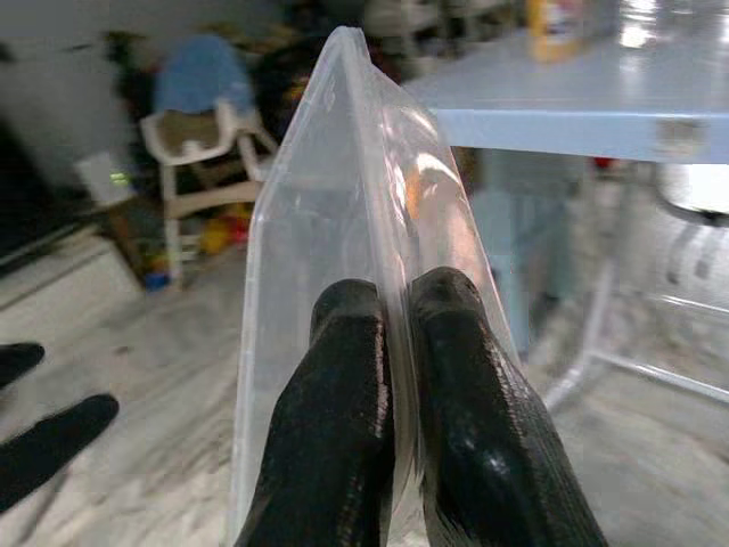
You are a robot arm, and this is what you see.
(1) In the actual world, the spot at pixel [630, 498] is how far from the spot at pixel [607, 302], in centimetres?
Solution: 38.7
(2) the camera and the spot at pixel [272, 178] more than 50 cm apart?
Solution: no
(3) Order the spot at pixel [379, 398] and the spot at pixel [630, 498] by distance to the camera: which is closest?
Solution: spot at pixel [379, 398]
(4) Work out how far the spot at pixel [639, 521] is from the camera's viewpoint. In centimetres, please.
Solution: 81.2
